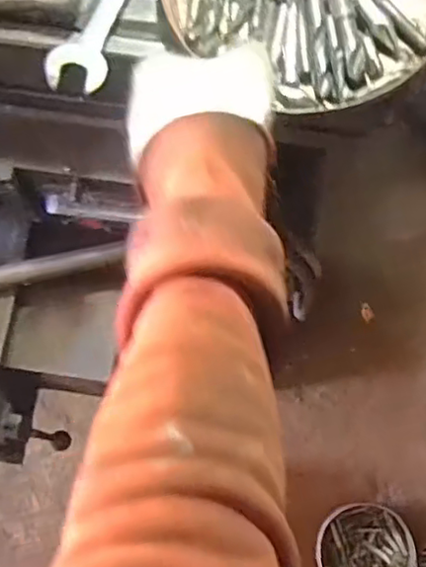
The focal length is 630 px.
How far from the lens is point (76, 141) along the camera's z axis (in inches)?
20.77

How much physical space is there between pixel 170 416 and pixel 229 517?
0.047m

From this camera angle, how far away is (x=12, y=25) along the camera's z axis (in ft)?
1.589

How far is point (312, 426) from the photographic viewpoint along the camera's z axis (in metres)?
1.273

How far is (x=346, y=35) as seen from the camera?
452 mm

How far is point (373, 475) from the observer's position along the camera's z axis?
1.226m

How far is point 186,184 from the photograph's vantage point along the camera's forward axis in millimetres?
333

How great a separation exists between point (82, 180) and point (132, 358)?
0.296m

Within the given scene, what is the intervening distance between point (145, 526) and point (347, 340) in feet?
3.752

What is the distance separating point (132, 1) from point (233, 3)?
72mm

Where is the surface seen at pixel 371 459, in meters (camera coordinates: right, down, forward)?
(0.327, 0.366, 1.237)

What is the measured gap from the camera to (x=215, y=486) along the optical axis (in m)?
0.237

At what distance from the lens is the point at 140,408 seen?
0.833 feet

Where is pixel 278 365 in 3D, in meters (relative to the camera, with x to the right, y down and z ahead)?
(0.137, 0.175, 1.291)

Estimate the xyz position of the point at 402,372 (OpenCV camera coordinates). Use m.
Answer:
(0.395, 0.187, 1.264)

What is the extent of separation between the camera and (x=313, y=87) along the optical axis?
45.1 centimetres

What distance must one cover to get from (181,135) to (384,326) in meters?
1.069
